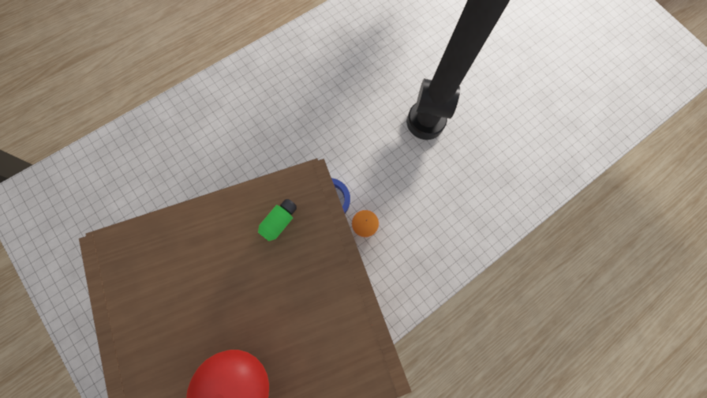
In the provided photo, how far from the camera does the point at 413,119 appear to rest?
0.945 metres

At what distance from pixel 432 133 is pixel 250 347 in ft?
2.290

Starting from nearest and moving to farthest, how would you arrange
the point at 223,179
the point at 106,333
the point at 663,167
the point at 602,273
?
the point at 106,333 < the point at 223,179 < the point at 602,273 < the point at 663,167

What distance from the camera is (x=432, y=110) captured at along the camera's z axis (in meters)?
0.850

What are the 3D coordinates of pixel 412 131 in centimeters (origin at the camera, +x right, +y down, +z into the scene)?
(15.1, -17.4, 95.8)

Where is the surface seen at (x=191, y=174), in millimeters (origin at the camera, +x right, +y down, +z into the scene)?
(-398, -59, 913)

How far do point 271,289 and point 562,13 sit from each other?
1.182 m

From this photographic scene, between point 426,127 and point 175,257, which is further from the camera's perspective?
point 426,127

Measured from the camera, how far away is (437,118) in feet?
2.952

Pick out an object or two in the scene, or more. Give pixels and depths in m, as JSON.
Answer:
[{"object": "plug", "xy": [277, 219], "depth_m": 0.422}]

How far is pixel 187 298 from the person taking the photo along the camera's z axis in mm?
417

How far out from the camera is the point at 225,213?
1.463 feet

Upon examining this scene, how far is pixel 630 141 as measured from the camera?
99.8cm

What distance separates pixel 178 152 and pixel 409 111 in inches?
23.24

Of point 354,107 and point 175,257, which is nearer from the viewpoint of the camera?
point 175,257

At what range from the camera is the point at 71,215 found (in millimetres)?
872

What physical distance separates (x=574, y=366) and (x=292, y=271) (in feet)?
5.248

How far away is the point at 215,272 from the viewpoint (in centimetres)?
42.7
